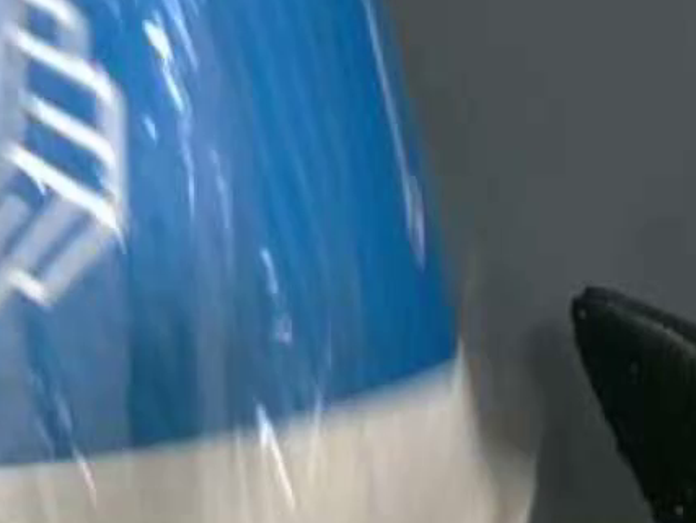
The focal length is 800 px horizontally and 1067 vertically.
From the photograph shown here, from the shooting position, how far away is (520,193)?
14.9 centimetres

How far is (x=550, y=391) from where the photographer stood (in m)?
0.147

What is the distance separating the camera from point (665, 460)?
0.113 m

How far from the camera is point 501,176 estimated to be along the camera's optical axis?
15.0 cm

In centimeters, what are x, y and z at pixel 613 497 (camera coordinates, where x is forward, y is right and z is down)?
(14.1, 4.2, 2.9)

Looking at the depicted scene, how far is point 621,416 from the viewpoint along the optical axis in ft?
0.398

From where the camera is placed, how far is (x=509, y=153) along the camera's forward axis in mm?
150

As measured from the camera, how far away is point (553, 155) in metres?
0.148

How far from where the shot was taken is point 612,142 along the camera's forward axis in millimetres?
145

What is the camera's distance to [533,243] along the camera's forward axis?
148mm
